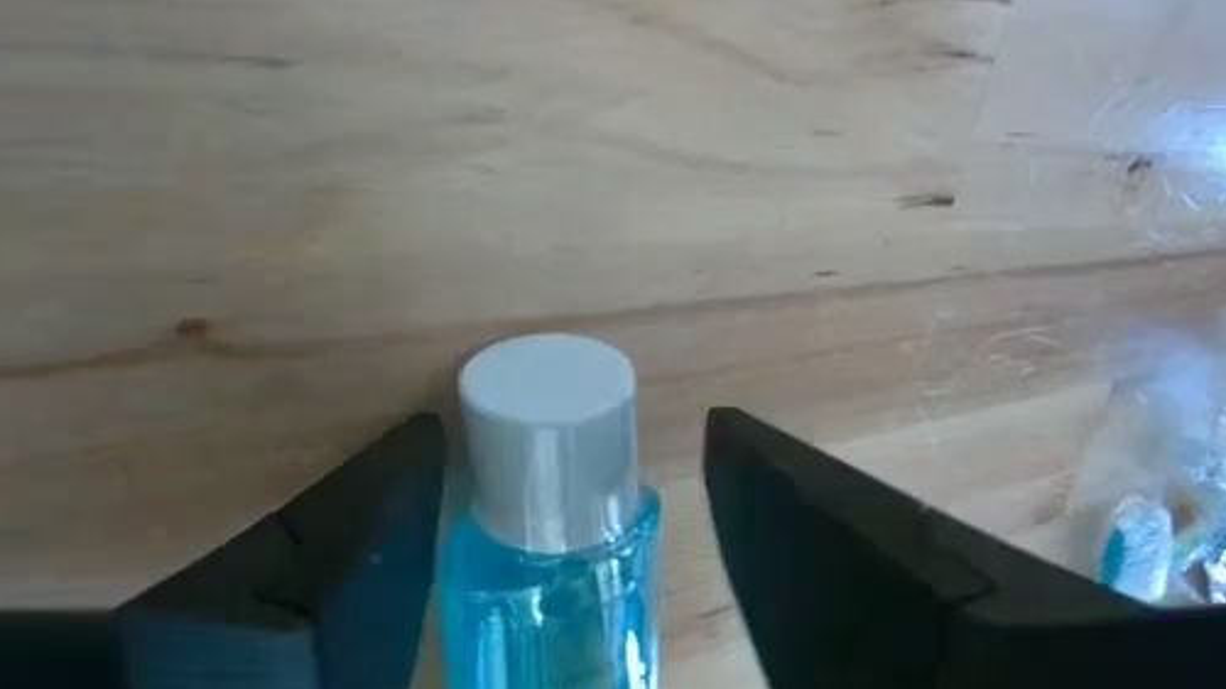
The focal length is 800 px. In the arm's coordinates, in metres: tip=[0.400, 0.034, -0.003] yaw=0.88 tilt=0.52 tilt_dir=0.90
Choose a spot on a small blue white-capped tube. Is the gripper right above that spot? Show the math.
Small blue white-capped tube: pixel (545, 538)
Where the gripper would land: (578, 425)
Offset right in the image ≈ -0.011 m
Offset up in the image ≈ -0.007 m
Image right, in the arm's axes = (cos(yaw), sin(yaw)) = (cos(0.88), sin(0.88)) = (0.637, 0.771)
Image up, in the arm's axes = (-sin(yaw), cos(yaw)) = (-0.771, 0.637)
Move = offset right × image right + offset up × image up = -0.011 × (0.637, 0.771) + (-0.007) × (-0.771, 0.637) = (-0.002, -0.013) m
New position = tip + move = (0.400, 0.034) + (-0.002, -0.013) = (0.398, 0.021) m
Distance to move = √((-0.002)² + (-0.013)²) = 0.013 m
Lined up (within 0.02 m)? 0.013 < 0.02, so yes
